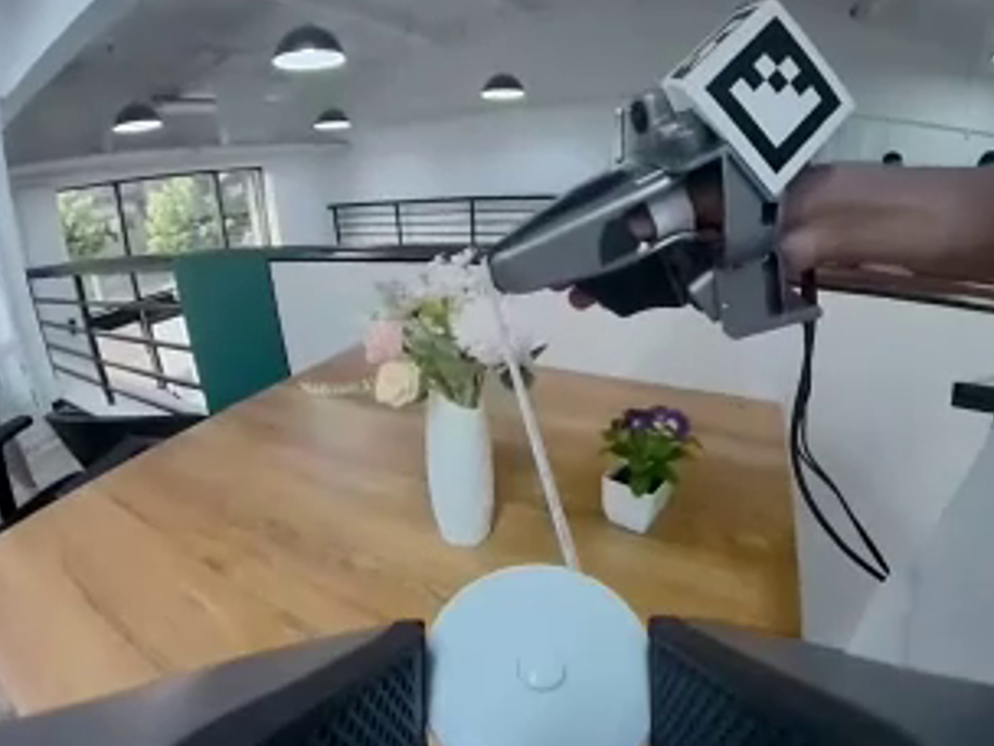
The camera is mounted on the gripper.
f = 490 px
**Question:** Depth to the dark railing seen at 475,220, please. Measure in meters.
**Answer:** I'd say 6.95 metres.

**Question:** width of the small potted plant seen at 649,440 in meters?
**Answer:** Looks like 0.09 metres.

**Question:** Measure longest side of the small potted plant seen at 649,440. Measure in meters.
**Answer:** I'd say 0.14 metres.

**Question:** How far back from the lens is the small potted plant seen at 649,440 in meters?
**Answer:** Estimated at 0.53 metres.

